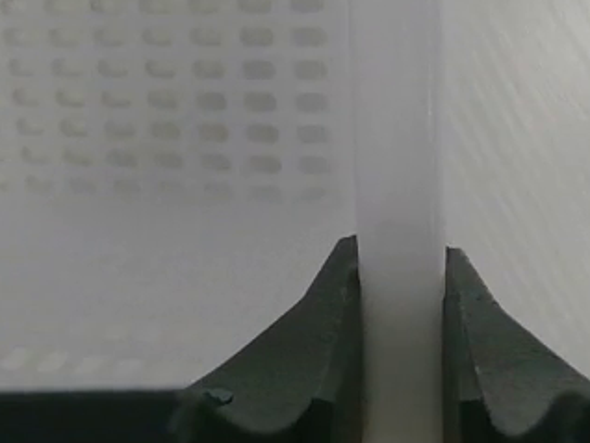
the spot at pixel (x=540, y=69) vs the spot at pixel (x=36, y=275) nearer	the spot at pixel (x=540, y=69)
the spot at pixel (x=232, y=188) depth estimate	25 cm
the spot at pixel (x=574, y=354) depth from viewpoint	23 cm
